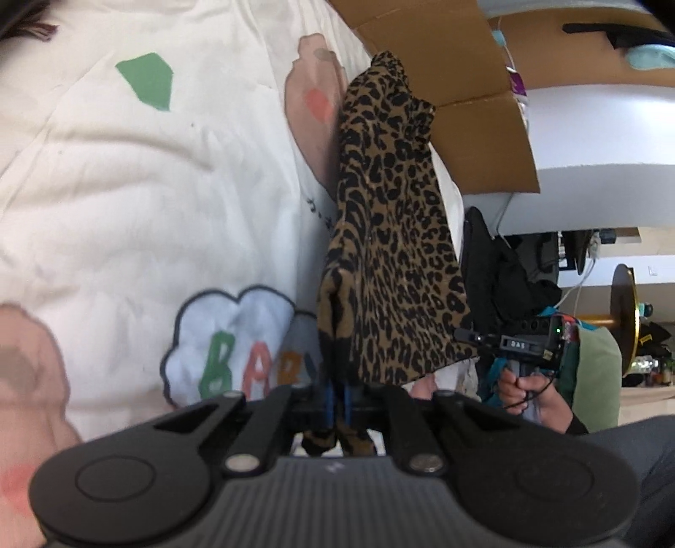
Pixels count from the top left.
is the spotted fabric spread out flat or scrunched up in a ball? it's mostly spread out, with some folds and bunching along it.
Estimate the extra distance from the camera to the spot at pixel (578,178) compared with the leopard-print garment at (392,261). [centimetres] approximately 12.9 cm
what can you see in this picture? there's a leopard-print cloth, a white bed cover with cartoon prints, some brown cardboard, a hand holding a black device, and a dark gripper at the bottom.
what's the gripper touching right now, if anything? it looks like its jaws are at the near end of the leopard-print fabric.
Compute the norm of the vector from the white quilt at (148,211) to the leopard-print garment at (392,261). [centimetres] approximately 24.1 cm
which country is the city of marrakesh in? marrakesh is in morocco.
